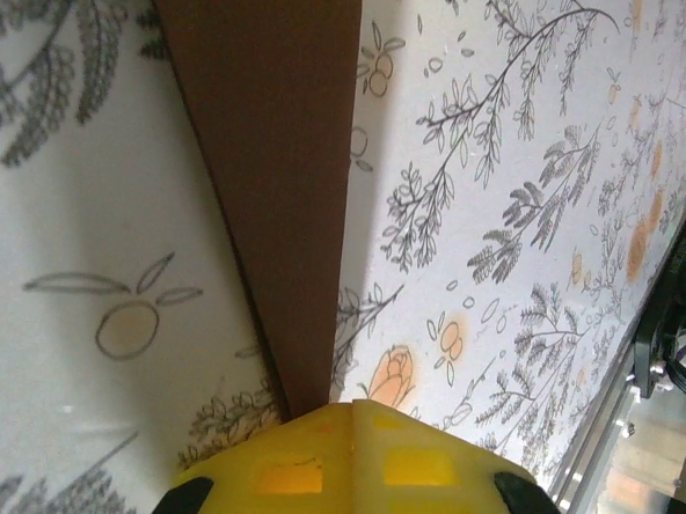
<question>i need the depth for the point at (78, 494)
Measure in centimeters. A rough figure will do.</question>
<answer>6 centimeters.</answer>
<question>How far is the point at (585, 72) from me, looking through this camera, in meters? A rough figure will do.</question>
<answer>0.17 meters.</answer>
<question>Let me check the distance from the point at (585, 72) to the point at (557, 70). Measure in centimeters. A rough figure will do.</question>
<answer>3 centimeters.</answer>
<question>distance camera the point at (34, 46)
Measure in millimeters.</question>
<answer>50 millimeters.</answer>
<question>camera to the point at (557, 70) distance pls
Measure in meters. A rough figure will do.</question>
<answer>0.15 meters.</answer>
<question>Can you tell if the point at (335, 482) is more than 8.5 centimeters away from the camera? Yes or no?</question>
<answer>No.</answer>
